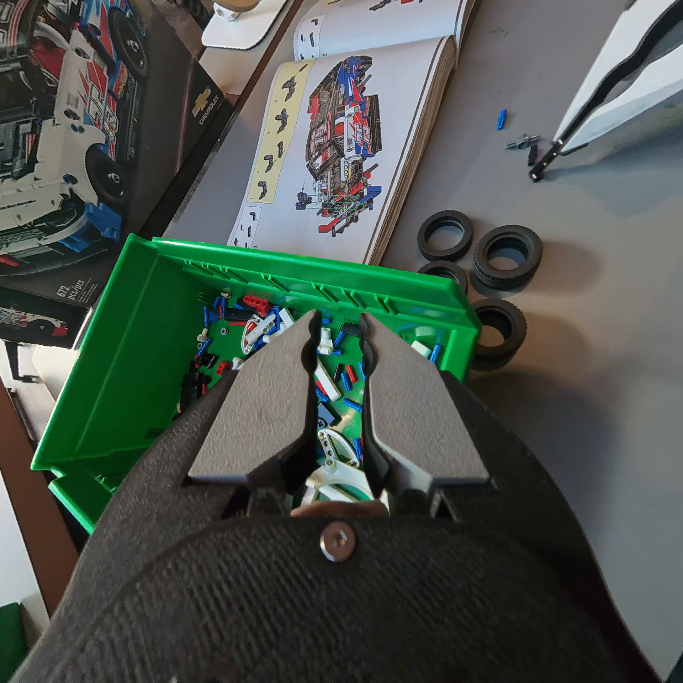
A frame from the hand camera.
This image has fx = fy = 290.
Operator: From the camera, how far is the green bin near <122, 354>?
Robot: 26.8 cm, roughly.
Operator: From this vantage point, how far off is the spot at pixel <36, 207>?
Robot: Its depth is about 34.6 cm.
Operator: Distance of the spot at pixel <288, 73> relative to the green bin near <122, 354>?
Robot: Roughly 34.5 cm in a straight line.
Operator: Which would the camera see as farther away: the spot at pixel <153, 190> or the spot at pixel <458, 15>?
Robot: The spot at pixel <153, 190> is further away.
